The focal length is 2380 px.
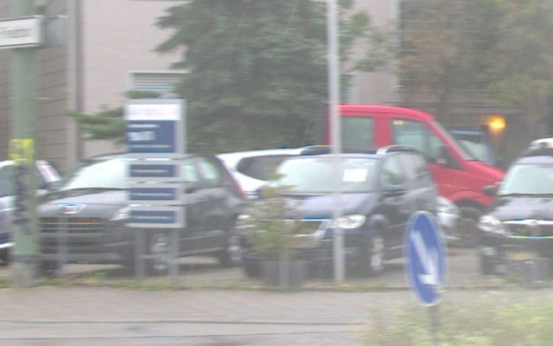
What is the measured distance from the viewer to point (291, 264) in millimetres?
27914

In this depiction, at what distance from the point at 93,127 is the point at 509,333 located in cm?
3310

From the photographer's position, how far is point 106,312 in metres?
24.6

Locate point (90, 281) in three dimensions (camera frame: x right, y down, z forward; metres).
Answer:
(-2.20, 1.28, 28.33)

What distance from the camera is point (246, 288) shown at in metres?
27.5

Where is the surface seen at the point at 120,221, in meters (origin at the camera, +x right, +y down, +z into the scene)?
(-1.96, 0.60, 30.14)

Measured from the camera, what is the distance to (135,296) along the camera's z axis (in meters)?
26.5

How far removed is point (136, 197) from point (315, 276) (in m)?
3.30

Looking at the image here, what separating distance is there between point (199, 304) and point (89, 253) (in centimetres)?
492

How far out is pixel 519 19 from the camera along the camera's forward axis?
4851 centimetres

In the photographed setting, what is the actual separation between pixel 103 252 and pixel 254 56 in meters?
12.8

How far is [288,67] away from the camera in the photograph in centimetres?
4223

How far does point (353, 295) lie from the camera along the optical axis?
1045 inches

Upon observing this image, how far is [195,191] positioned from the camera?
93.6 ft

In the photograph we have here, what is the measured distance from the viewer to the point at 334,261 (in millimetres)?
29248

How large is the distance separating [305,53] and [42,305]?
17099 millimetres

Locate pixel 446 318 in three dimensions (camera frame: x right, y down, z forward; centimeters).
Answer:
(107, 91, 1496)
